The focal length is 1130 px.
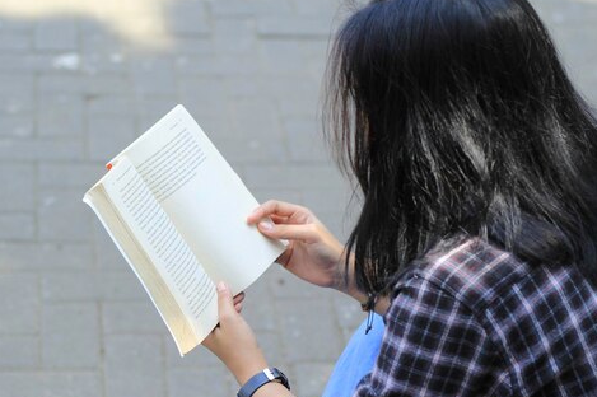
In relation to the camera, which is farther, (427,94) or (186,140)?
(186,140)

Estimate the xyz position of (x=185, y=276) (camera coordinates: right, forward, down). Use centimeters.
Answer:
(-19, 189, 13)

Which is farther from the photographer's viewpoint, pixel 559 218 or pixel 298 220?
pixel 298 220

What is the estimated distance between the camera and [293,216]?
2.16m

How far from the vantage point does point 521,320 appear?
1.45m

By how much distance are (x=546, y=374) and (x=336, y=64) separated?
0.54 meters

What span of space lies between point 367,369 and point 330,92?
20.6 inches

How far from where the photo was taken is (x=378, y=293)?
5.67 ft

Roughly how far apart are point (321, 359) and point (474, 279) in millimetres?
1793

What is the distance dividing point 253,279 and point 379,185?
44 cm

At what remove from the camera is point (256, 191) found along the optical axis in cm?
373

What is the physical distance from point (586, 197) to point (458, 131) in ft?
0.67

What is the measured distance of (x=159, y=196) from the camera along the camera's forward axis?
1937mm

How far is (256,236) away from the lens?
2033 millimetres

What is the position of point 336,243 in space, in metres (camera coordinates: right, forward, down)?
(0.07, 2.16, 0.09)

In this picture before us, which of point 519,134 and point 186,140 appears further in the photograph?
point 186,140

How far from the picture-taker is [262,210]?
2.03 m

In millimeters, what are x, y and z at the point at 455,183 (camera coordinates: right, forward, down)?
(217, 1568, -20)

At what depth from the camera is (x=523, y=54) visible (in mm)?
1585

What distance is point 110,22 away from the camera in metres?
4.37

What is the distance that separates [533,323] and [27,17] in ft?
10.8
